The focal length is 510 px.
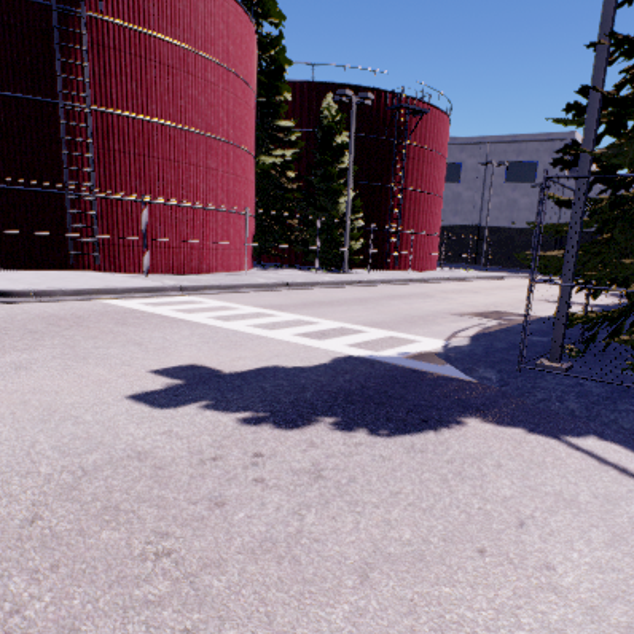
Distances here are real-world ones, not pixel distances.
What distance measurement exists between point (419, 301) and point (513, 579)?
54.4 feet

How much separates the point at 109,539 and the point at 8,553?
1.80 ft

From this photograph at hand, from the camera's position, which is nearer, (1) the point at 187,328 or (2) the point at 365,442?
(2) the point at 365,442

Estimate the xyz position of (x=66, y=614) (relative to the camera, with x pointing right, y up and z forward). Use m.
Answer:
(-1.31, -1.58, 2.73)

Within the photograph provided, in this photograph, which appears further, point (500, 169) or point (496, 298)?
point (500, 169)

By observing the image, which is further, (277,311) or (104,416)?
(277,311)

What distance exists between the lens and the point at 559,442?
5297 mm

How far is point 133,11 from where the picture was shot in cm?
2148

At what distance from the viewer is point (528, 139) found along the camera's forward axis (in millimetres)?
60427

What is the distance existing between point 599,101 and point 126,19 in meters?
19.2

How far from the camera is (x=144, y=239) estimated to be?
70.1 feet

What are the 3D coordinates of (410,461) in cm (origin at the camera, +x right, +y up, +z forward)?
(91, -140, 472)

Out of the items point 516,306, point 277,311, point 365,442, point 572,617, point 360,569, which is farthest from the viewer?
point 516,306

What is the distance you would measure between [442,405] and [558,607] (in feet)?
12.6

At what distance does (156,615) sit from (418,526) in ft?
5.97

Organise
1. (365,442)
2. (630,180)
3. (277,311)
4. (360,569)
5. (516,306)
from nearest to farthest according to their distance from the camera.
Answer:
1. (360,569)
2. (365,442)
3. (630,180)
4. (277,311)
5. (516,306)

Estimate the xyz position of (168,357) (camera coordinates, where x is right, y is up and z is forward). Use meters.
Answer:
(-2.34, -0.71, 8.57)

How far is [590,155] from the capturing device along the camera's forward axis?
291 inches

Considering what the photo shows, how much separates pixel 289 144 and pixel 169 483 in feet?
110

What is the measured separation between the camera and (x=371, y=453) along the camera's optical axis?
490 cm

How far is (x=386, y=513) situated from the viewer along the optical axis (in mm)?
3752

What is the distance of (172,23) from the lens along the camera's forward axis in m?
22.5

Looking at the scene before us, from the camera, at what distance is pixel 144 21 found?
21756mm
